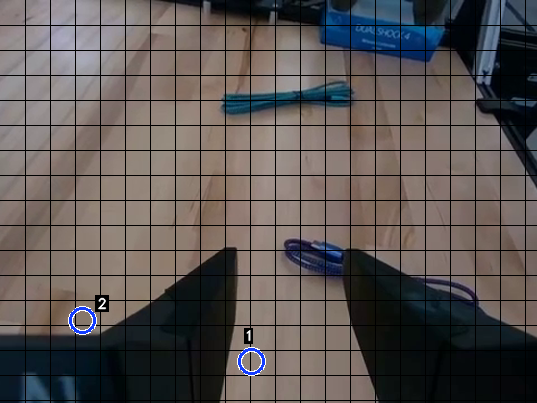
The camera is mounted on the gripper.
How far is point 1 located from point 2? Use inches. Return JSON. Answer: {"result_in": 4.5}
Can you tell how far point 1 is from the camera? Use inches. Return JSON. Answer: {"result_in": 9.2}
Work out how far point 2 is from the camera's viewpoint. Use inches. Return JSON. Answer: {"result_in": 9.3}
